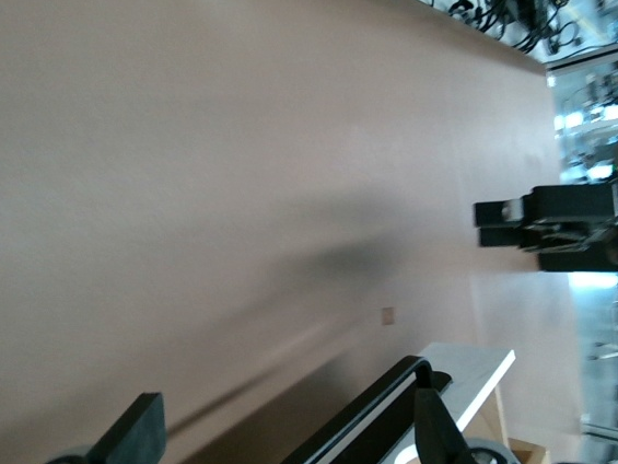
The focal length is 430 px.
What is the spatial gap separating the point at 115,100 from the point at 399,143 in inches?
16.27

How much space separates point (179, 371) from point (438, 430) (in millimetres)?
272

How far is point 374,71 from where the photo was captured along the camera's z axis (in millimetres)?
586

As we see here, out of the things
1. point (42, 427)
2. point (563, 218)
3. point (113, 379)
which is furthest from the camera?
point (563, 218)

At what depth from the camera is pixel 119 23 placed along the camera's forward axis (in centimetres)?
32.7

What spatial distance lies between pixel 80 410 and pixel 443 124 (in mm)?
671

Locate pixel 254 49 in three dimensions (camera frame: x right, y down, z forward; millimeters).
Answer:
(-55, -182, 426)

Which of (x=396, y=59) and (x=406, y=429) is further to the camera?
(x=396, y=59)

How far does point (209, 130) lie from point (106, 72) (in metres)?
0.093

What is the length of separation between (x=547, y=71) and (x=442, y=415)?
1.494 metres

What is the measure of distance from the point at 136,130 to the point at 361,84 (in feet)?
1.072

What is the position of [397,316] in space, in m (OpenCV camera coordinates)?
(0.124, 0.119, 0.590)

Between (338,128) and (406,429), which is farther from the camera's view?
(338,128)

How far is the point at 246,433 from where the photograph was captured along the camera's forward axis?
1.274 ft

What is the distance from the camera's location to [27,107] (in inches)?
10.96

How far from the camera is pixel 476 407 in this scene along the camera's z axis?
305 millimetres

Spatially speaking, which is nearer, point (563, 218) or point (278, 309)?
point (563, 218)

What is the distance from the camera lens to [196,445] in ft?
1.148

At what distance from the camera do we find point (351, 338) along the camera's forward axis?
512 millimetres

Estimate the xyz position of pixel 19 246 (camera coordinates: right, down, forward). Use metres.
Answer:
(-0.183, 0.009, 0.269)

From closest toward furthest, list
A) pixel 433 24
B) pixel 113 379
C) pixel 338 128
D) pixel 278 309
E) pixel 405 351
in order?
pixel 113 379 < pixel 278 309 < pixel 338 128 < pixel 405 351 < pixel 433 24

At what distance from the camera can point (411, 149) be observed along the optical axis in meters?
0.648

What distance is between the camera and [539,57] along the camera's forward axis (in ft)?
4.133
